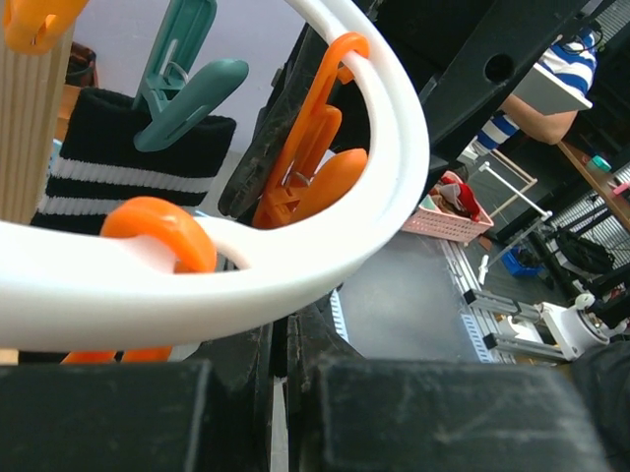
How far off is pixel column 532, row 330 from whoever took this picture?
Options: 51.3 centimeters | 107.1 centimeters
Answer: 107.1 centimeters
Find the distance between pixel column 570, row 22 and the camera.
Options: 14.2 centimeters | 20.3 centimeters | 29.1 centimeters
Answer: 14.2 centimeters
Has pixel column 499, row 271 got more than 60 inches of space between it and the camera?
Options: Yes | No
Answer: Yes
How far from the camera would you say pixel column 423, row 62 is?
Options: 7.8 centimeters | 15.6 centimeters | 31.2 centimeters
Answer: 15.6 centimeters
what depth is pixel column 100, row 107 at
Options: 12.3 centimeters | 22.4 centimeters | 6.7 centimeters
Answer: 12.3 centimeters
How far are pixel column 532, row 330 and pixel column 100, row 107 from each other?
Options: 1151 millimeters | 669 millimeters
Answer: 1151 millimeters
